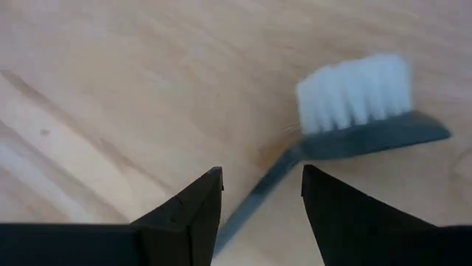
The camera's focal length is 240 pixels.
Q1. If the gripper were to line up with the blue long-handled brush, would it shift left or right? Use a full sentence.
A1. In the photo, the blue long-handled brush is found to the right of the gripper.

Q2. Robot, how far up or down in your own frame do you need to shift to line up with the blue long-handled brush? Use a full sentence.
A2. The vertical component of the blue long-handled brush's offset from the gripper axis, in the wrist image, is 0.033 metres up.

